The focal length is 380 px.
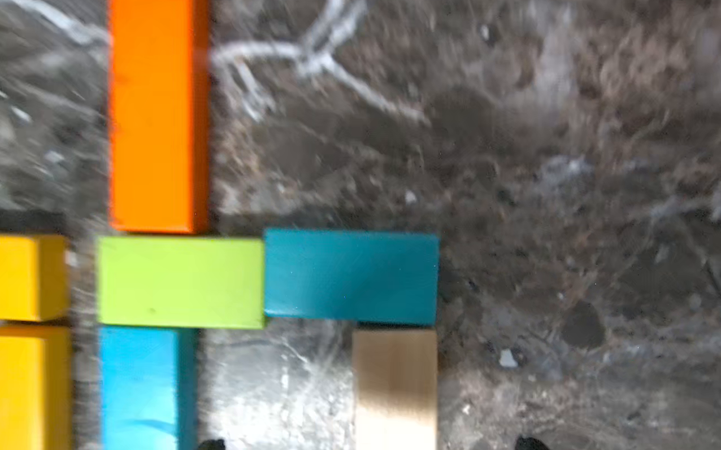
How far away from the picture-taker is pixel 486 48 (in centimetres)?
14.2

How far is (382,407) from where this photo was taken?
13.3cm

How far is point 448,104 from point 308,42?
5.7 centimetres

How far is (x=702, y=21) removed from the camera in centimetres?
13.8

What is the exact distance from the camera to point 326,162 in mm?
146

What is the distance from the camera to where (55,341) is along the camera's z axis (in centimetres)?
14.5

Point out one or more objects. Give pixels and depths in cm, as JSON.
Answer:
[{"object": "green bar", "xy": [179, 282], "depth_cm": 13.5}, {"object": "teal bar", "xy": [348, 274], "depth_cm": 13.3}, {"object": "blue bar", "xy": [144, 421], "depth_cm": 13.7}, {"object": "tan block", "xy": [392, 421], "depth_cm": 13.3}, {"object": "orange bar", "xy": [158, 92], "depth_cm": 13.5}]

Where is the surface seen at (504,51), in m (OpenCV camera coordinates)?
(0.053, -0.059, 0.142)

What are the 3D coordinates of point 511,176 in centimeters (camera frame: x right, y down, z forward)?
(5.6, -1.7, 14.3)

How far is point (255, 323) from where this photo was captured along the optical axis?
5.31 inches

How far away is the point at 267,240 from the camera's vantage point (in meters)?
0.133

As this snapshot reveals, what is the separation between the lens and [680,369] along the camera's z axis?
5.49 inches

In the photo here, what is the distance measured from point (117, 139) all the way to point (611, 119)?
17.8 centimetres

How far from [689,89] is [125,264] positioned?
0.693ft

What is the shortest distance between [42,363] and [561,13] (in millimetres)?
225
